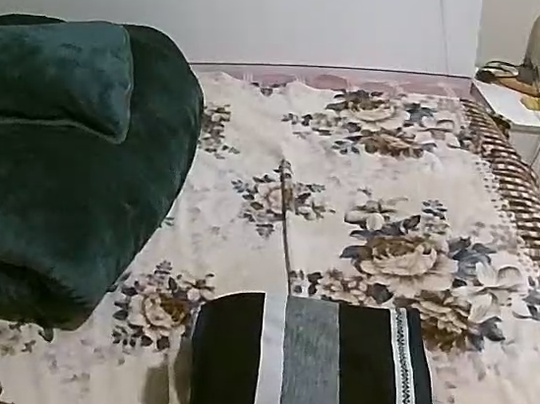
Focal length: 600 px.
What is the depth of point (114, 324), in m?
0.928
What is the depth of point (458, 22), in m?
1.594
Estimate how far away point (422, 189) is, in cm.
121.0
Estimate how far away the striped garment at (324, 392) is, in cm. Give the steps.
True size: about 28.6 cm
Endpoints: (189, 384), (431, 400)
Size in the image = sqrt((431 - 189)^2 + (400 - 384)^2) = 243 px
Distance from the camera = focal length * true size / size in the image = 600 * 28.6 / 243 = 70.6 cm
